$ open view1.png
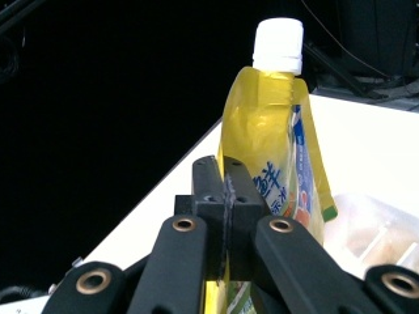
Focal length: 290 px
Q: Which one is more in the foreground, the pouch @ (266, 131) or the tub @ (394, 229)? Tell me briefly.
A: Should be the pouch.
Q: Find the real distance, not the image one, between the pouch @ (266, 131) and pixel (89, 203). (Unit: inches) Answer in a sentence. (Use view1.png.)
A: It comes to 40.3 inches.
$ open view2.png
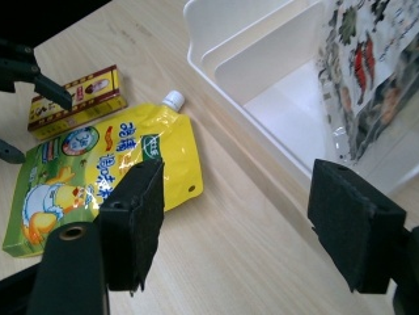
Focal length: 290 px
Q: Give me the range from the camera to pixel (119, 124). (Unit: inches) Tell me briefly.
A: Approximately 12.5 inches.
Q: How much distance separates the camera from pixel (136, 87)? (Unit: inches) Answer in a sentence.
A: Pixel (136, 87) sits about 14.4 inches away.
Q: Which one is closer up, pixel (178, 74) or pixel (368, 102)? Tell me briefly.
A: Closer: pixel (368, 102)
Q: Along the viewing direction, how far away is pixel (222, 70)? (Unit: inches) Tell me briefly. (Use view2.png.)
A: Close to 10.0 inches.
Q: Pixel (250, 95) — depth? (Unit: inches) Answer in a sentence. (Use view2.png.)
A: The camera is 11.7 inches from pixel (250, 95).
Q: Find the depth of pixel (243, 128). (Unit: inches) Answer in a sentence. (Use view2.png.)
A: It's about 11.0 inches away.
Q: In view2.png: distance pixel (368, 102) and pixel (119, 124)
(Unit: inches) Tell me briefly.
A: Best guess: 9.6 inches.
